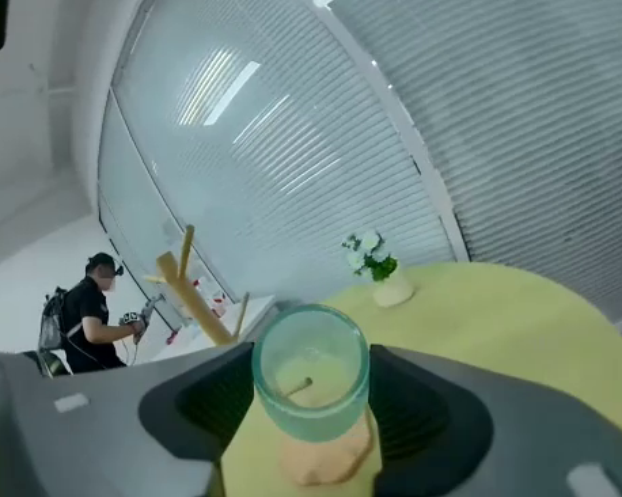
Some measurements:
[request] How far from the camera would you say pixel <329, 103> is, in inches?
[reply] 18.4 inches or so.
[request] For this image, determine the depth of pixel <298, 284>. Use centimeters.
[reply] The depth is 82.8 centimeters.
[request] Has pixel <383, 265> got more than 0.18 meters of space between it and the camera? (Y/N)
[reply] Y.
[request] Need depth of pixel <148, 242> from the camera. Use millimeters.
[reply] Around 1327 millimeters.
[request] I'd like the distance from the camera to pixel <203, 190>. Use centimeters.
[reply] It's about 81.5 centimeters away.
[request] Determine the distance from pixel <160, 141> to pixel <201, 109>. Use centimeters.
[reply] About 35.1 centimeters, straight-line.
